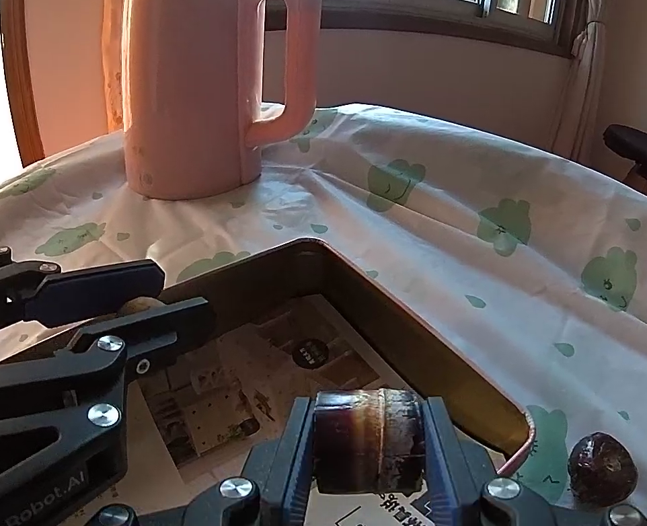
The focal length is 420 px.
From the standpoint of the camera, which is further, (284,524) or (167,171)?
(167,171)

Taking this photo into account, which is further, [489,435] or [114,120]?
[114,120]

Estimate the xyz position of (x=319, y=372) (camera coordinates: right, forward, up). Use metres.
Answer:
(-0.002, 0.198, -0.054)

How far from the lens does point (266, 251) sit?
205 mm

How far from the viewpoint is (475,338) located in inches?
8.43

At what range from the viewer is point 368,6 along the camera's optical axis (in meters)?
1.14

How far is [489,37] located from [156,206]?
62.23 inches

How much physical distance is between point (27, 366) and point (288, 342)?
0.482 feet

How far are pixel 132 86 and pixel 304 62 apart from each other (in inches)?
5.91

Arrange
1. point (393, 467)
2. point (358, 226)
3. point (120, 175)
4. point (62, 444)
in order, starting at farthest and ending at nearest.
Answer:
point (120, 175)
point (358, 226)
point (393, 467)
point (62, 444)

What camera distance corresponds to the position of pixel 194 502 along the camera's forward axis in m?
0.07

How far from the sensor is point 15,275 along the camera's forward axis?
112mm

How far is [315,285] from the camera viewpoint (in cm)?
23.1

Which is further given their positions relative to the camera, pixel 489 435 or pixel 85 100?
pixel 85 100

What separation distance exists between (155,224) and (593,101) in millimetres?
2240

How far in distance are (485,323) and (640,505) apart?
0.13 meters

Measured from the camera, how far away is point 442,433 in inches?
3.69

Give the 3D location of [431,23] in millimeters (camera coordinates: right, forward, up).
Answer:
(351, 1238, 848)

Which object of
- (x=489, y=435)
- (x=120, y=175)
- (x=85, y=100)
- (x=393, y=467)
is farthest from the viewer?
(x=85, y=100)

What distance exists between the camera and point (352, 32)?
1.13 m

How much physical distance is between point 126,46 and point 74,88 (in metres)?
0.69

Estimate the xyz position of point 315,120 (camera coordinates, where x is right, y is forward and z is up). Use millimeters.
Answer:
(-10, 394, 142)

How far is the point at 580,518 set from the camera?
60 mm
